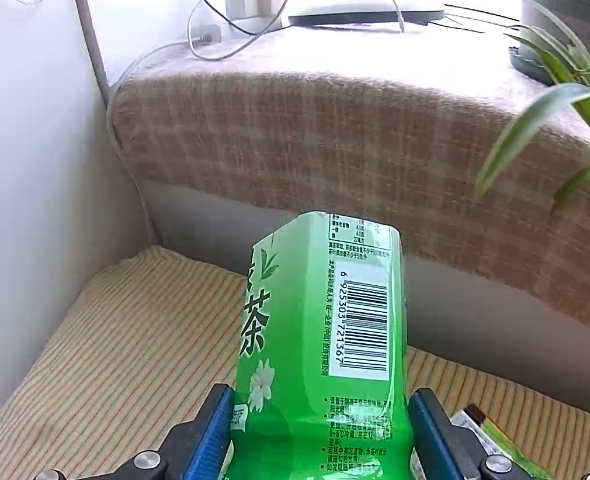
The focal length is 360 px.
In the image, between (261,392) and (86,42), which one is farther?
(86,42)

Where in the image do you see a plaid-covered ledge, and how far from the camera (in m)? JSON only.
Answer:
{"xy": [375, 123], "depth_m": 0.237}

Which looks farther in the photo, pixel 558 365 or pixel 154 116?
pixel 154 116

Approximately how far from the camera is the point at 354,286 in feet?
0.32

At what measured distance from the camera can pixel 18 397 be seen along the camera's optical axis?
0.26 meters

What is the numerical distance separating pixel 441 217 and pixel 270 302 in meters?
0.19

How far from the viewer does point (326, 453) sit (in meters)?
0.07

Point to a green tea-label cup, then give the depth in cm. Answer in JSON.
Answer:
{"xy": [322, 393], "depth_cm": 8.3}

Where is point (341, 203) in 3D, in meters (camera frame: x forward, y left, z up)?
(0.295, -0.038, 0.030)

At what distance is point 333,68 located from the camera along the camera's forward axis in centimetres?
23.4

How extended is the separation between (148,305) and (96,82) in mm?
264

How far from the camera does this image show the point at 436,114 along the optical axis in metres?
0.21

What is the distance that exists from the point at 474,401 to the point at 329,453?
0.700 feet

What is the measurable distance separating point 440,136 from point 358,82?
2.56 inches

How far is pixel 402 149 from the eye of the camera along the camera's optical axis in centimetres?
23.8

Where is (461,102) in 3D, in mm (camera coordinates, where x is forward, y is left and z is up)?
(195, -100, 89)

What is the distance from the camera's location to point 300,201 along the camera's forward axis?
1.038 ft

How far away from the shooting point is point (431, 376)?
0.25 metres

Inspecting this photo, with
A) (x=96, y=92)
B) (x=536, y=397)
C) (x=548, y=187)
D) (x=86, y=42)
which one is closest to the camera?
(x=548, y=187)

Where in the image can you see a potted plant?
[586,13]
